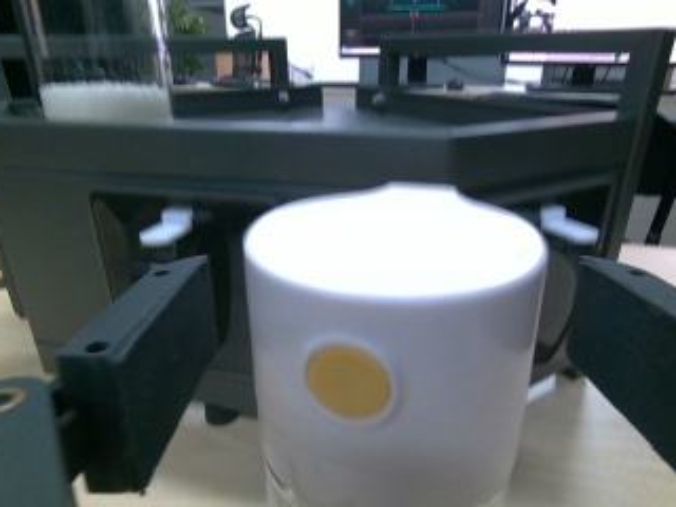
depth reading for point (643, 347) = 78 mm
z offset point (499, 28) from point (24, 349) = 1360 mm
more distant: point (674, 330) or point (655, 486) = Point (655, 486)
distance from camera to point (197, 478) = 191 mm
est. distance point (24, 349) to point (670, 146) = 910 mm
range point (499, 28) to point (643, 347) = 1863 mm
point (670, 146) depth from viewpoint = 746 mm
